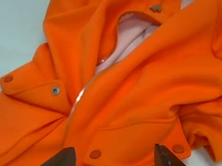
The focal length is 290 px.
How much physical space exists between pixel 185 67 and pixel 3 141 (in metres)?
0.29

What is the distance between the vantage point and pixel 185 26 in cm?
47.0

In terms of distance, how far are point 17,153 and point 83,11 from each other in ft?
0.92

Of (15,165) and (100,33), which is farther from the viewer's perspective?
(100,33)

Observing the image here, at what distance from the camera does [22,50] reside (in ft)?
2.02

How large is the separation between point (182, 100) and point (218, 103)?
0.06 m

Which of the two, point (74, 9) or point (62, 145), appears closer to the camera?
point (62, 145)

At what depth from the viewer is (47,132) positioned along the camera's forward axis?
0.44m

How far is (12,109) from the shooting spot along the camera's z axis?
0.47 m

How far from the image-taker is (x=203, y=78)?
0.41 metres

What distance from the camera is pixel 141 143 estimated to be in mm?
373

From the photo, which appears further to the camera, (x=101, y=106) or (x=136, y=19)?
(x=136, y=19)

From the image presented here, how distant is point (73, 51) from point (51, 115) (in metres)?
0.12

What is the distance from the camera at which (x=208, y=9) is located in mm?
476

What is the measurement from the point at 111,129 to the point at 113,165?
5.8 cm

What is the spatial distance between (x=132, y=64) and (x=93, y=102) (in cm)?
8.1

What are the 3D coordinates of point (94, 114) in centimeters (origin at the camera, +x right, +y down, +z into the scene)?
(-2.4, 4.7, 43.6)

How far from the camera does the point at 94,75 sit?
18.56 inches

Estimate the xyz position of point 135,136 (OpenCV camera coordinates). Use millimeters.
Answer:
(32, 71, 382)

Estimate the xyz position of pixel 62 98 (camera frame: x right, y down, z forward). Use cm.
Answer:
(-7.4, 2.4, 45.1)

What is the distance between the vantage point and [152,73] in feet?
1.45
